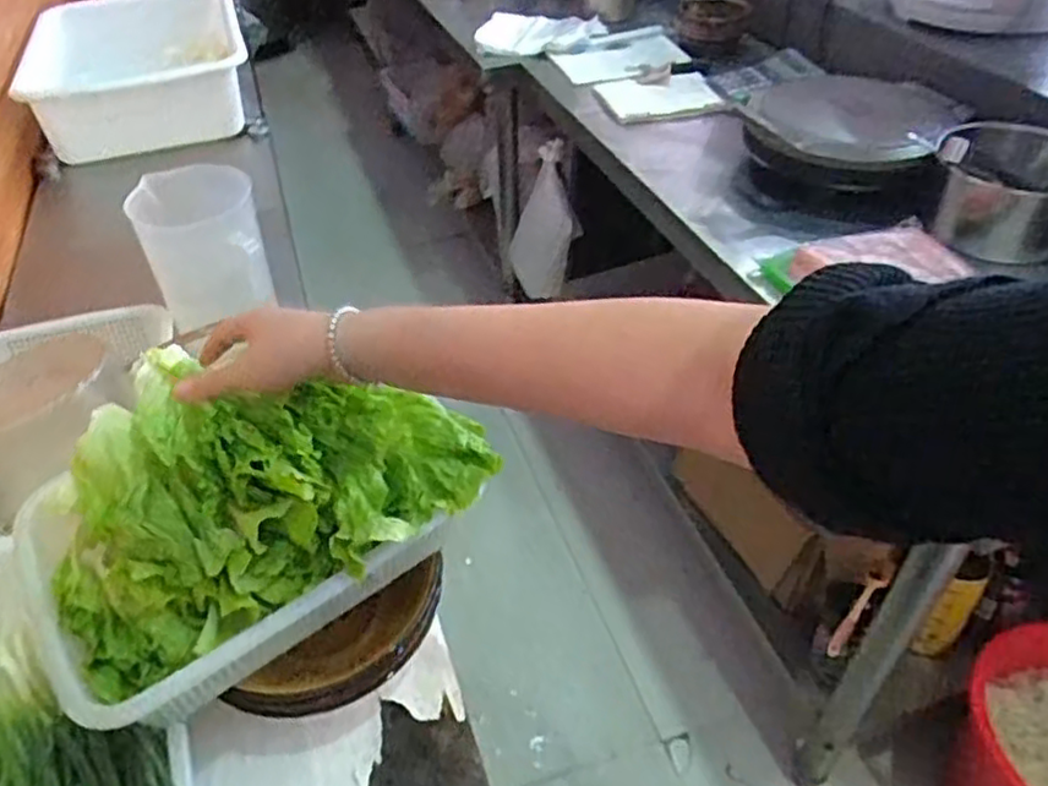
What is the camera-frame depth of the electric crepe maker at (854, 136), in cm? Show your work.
Edge pixels: (750, 93), (964, 122)
Actual size across the line of sight ≈ 32.4 cm
Size in the image = sqrt((964 - 750)^2 + (122 - 93)^2) = 216 px
Focal length ≈ 790 px
Distance = focal length * actual size / size in the image = 790 * 32.4 / 216 = 118.5 cm
